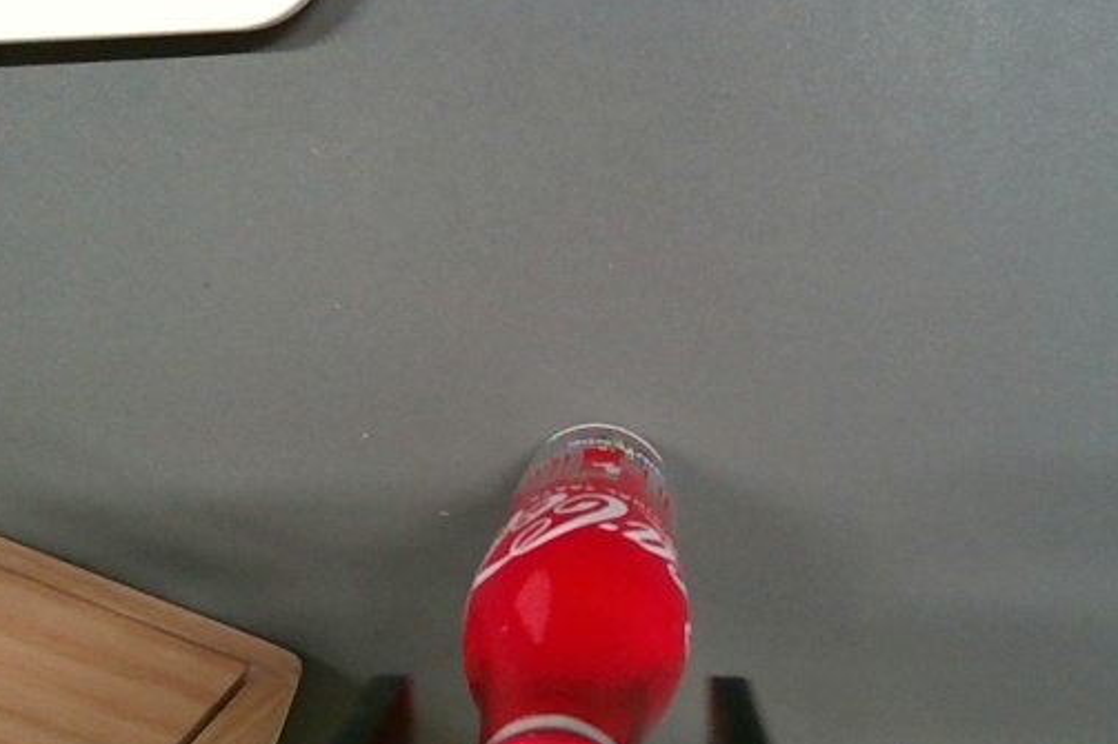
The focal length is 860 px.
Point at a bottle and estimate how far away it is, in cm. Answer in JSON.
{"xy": [572, 642], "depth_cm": 16.1}
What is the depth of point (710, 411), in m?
0.296
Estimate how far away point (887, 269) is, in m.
0.286
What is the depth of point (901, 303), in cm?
28.8
